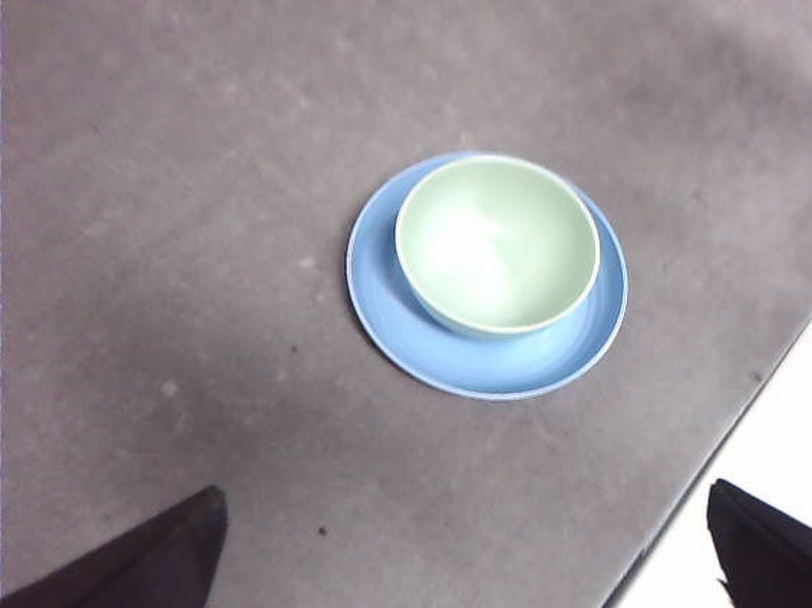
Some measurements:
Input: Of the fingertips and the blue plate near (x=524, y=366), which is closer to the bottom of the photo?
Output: the fingertips
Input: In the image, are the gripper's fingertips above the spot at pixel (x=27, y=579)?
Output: yes
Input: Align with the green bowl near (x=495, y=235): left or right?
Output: right
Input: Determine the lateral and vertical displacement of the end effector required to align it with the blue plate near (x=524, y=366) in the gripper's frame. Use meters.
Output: right: 0.037 meters, down: 0.102 meters
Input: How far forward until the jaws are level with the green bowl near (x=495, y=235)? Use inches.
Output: 15.2 inches
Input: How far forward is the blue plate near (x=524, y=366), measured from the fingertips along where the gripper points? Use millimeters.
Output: 315 millimeters
